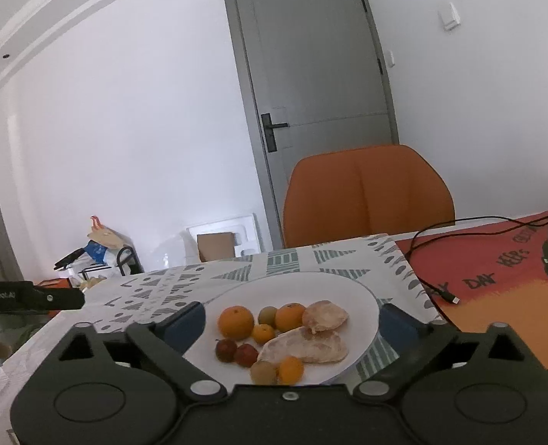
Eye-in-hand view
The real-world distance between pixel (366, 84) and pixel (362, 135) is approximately 32 cm.
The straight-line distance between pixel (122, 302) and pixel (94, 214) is 170 cm.
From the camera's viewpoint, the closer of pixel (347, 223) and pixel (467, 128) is pixel (347, 223).
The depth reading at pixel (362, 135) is 152 cm.
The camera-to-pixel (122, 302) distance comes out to 46 cm.
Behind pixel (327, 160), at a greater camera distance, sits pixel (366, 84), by 81 cm.
